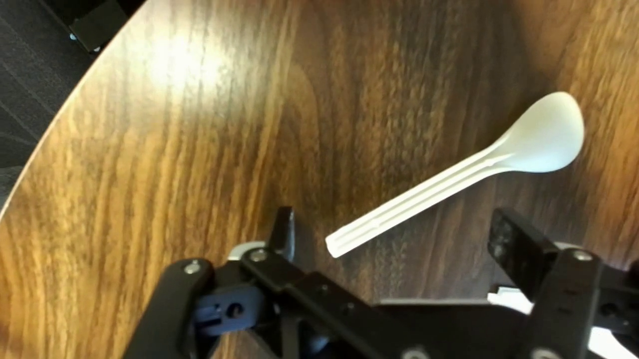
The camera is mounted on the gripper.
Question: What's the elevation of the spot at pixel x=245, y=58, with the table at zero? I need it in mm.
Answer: 0 mm

